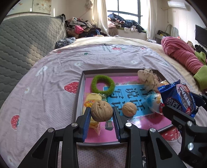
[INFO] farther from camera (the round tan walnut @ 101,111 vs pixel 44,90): pixel 44,90
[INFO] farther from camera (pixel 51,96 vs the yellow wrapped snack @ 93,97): pixel 51,96
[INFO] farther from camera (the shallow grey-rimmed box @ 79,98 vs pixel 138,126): the shallow grey-rimmed box @ 79,98
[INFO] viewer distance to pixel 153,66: 35.9 centimeters
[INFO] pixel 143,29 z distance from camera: 218.6 centimeters
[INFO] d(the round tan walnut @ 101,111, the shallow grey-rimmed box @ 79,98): 11.1 centimeters
